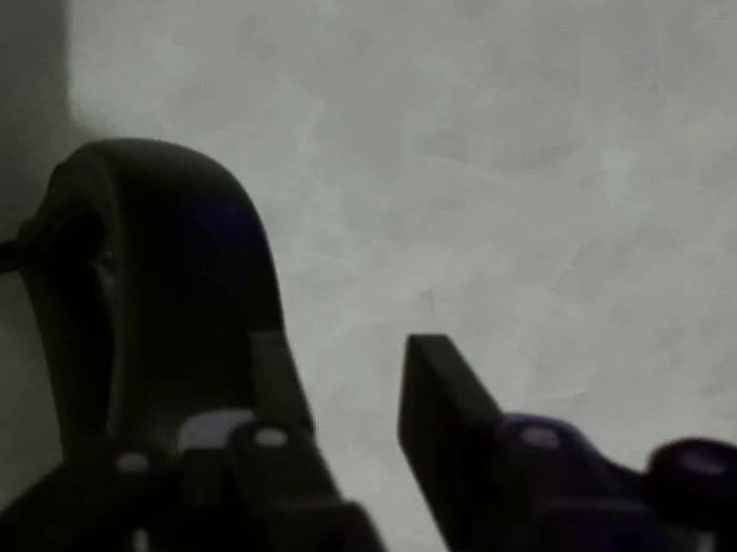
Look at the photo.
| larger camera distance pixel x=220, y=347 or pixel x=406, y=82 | pixel x=406, y=82 |
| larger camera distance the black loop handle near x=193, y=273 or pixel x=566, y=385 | pixel x=566, y=385 |
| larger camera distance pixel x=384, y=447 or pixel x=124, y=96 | pixel x=384, y=447 |
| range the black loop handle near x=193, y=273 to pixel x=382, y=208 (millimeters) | 263 |
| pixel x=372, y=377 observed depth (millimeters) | 475 |
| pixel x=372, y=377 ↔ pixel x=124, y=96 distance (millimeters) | 185 |
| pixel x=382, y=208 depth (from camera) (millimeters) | 452 |
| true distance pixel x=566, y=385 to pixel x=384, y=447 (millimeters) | 107 |
